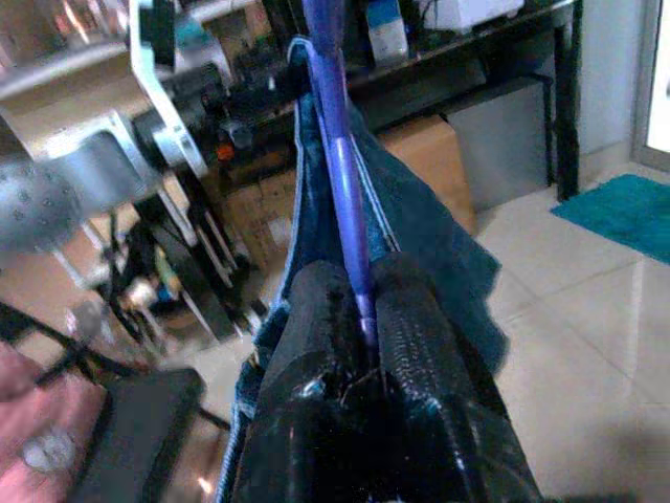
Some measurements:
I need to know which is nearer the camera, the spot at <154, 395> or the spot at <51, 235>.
spot at <51, 235>
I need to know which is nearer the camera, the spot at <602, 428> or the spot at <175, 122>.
spot at <175, 122>
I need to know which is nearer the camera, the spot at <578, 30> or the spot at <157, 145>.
spot at <157, 145>
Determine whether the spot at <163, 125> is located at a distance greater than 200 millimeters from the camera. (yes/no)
yes
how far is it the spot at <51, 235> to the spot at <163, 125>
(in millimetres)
108
